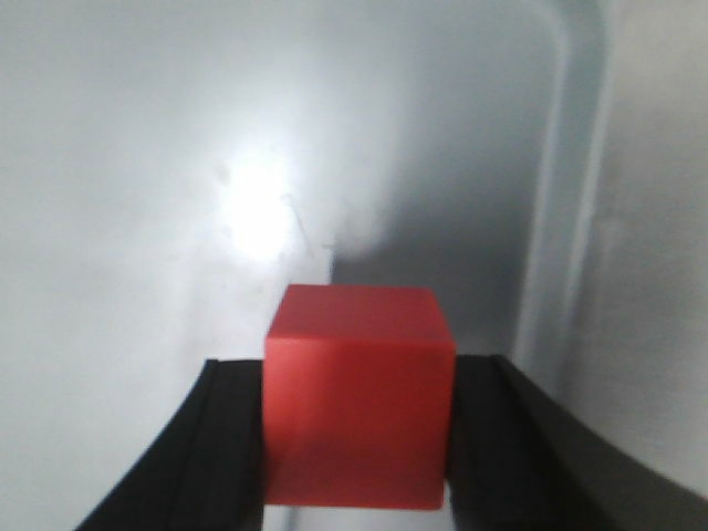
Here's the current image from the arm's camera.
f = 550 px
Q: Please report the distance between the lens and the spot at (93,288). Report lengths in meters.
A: 0.200 m
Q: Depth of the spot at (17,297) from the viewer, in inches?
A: 7.9 in
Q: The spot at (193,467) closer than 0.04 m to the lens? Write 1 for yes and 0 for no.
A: 0
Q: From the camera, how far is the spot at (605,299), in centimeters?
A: 20.1 cm
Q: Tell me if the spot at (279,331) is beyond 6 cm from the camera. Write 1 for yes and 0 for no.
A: 1
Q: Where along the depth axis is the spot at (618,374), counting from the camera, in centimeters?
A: 20.3 cm
